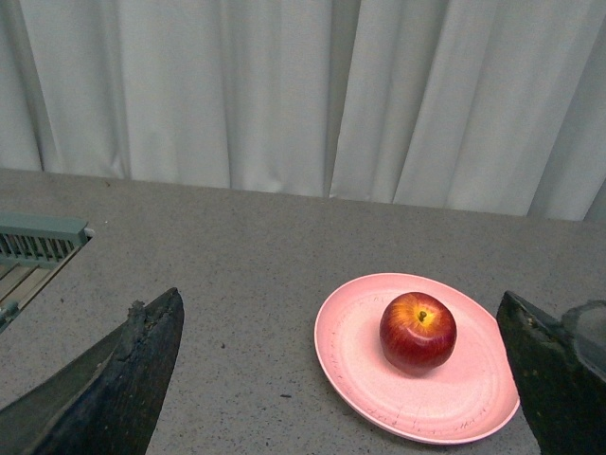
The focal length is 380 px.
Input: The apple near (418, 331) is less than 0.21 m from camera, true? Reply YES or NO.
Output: NO
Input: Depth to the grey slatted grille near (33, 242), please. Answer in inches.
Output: 24.9 in
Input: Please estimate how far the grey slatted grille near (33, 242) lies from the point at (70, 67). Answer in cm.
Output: 31.3 cm
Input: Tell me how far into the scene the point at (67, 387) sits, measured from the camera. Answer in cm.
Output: 6.4 cm
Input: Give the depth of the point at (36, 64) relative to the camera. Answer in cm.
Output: 65.6 cm
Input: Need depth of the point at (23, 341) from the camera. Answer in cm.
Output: 42.7 cm
